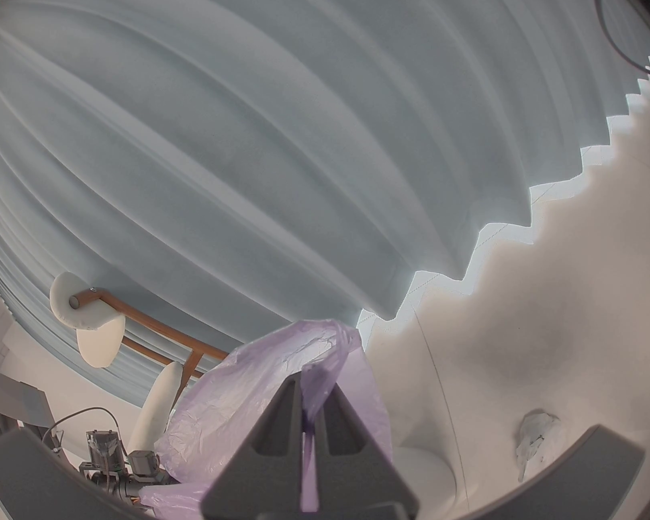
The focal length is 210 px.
How far from the camera would you say point (x=258, y=94) is (cm)? Just the number. -> 28.0
Which is at less depth: point (x=236, y=239) or point (x=238, y=313)? -> point (x=236, y=239)
What's the additional depth of point (x=364, y=299) compared with point (x=167, y=96) (cm)? Just the number. -> 24.9
distance from point (x=207, y=142) to point (x=258, y=94) (cm)? Just the number. -> 11.6
Give an estimate of the distance between point (x=167, y=96) and point (x=236, y=239). (in cm) Just the number. -> 30.8
